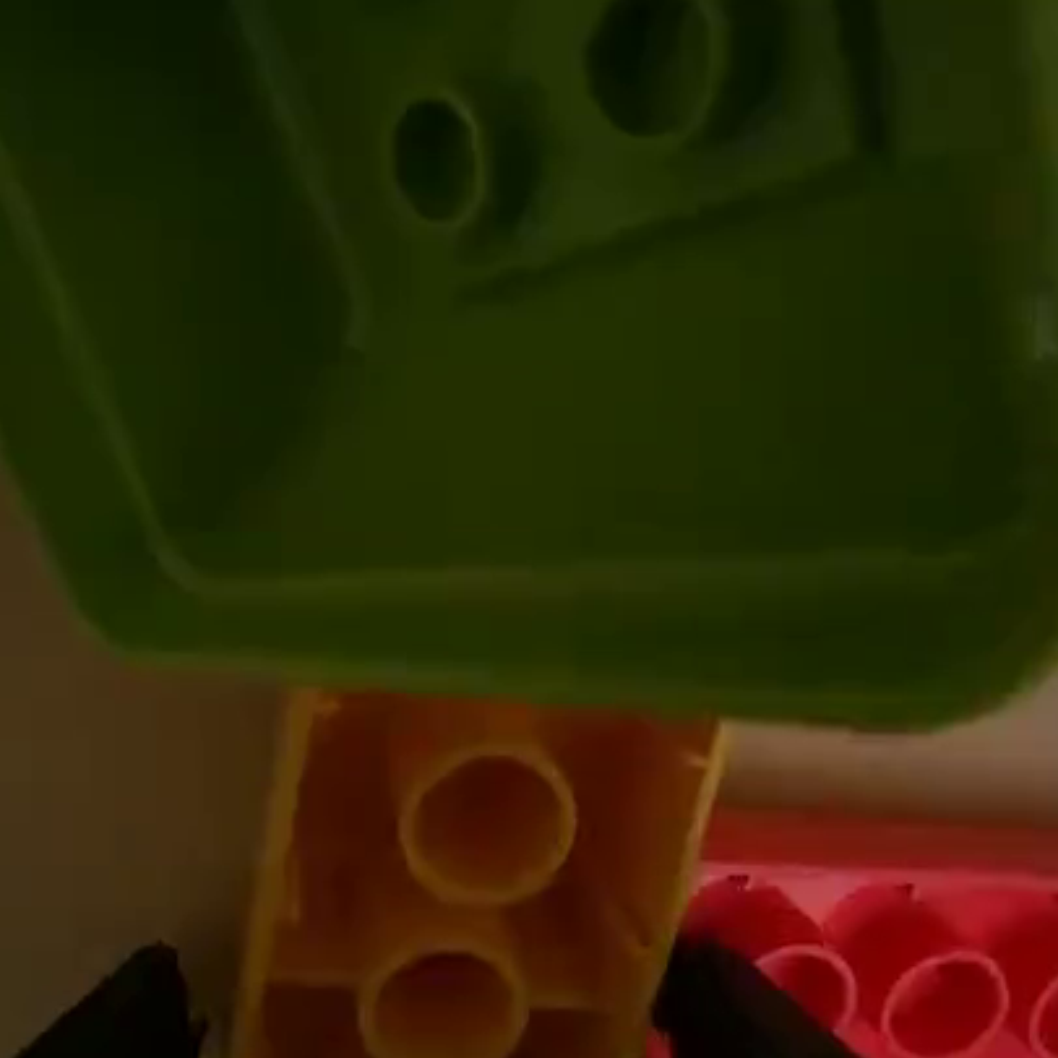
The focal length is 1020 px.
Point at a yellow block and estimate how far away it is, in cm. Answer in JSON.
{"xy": [446, 1015], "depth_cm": 8.0}
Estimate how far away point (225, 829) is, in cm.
9.8
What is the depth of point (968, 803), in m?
0.11
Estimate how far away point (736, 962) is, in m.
0.08
